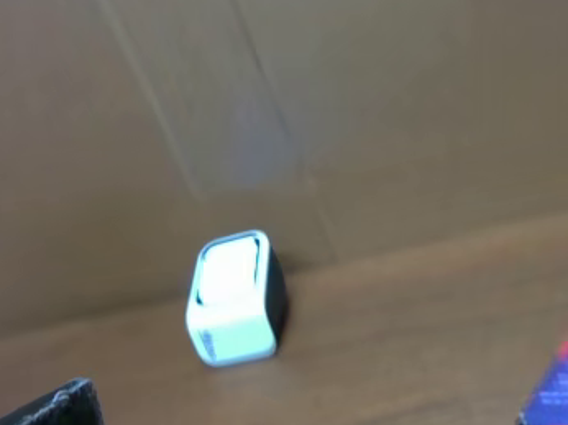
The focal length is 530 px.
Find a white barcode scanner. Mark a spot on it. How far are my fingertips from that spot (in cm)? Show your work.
Where the fingertips would meet: at (355, 409), depth ≈ 9.5 cm
White barcode scanner: at (238, 297), depth ≈ 55.8 cm
Forward = object depth − fingertip depth = 55.8 − 9.5 = 46.3 cm
Right of the fingertips ≈ -12.3 cm
Down from the fingertips ≈ 5.3 cm
Total distance = √(forward² + right² + down²) = √(46.3² + (-12.3)² + 5.3²) = 48.2 cm
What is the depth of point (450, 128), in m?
0.605
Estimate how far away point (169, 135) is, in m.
0.645
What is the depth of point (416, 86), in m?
0.587
